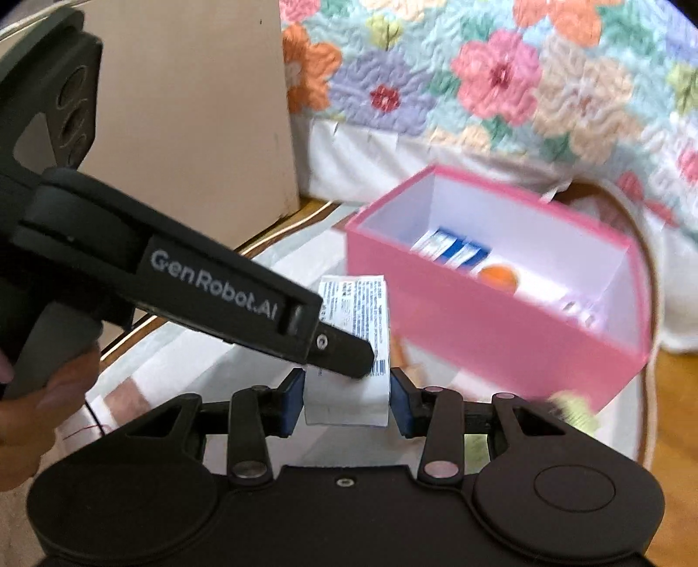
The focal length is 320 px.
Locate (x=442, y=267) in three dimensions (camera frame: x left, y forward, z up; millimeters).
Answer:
(-74, 240, 27)

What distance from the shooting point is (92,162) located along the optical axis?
225 mm

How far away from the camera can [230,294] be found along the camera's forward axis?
0.267ft

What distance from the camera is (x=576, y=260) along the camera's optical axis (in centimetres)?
33.1

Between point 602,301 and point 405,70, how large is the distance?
419mm

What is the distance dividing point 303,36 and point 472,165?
32.9 centimetres

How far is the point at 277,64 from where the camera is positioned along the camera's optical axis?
34.4 cm

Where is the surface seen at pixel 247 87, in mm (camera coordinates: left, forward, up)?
(122, 331, 271)

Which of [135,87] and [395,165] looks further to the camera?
[395,165]

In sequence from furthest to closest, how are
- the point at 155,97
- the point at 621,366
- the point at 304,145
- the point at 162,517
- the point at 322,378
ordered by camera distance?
the point at 304,145, the point at 155,97, the point at 621,366, the point at 322,378, the point at 162,517

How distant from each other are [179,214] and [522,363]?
0.396 metres

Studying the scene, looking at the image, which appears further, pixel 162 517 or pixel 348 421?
pixel 348 421

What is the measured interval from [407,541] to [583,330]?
21.9 cm

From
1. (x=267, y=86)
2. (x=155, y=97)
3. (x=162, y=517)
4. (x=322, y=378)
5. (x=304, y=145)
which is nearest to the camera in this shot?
(x=162, y=517)

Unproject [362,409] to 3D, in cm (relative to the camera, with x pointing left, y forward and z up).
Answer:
(-0.7, 12.8, -4.4)

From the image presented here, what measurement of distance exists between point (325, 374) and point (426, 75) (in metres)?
0.469

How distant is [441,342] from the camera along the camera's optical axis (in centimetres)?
29.4

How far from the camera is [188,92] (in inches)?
10.75

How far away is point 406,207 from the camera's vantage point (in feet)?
1.212

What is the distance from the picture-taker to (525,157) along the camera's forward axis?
1.266ft

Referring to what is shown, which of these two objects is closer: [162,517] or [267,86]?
[162,517]

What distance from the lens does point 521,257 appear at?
0.385 metres

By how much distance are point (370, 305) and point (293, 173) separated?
0.392 meters
